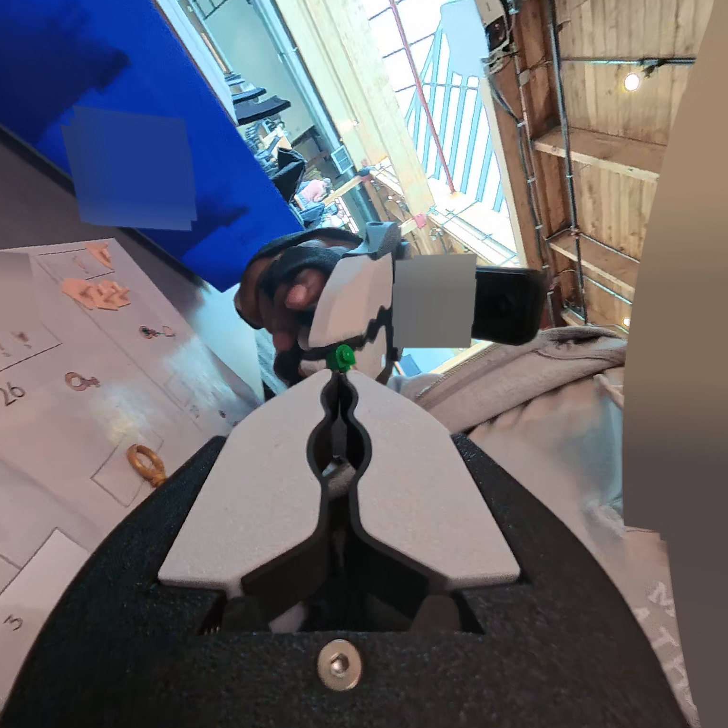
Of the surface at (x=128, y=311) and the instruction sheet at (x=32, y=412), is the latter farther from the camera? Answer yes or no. no
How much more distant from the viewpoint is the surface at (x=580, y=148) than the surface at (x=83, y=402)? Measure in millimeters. 3747 mm more distance.
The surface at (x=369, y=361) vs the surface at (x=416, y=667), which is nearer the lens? The surface at (x=416, y=667) sits closer.
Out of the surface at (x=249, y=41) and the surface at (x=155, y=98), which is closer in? It looks like the surface at (x=155, y=98) is nearer.
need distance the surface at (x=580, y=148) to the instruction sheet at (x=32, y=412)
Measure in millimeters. Close to 4743 mm.
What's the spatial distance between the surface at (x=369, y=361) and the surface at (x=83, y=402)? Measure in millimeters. 126 mm or so.
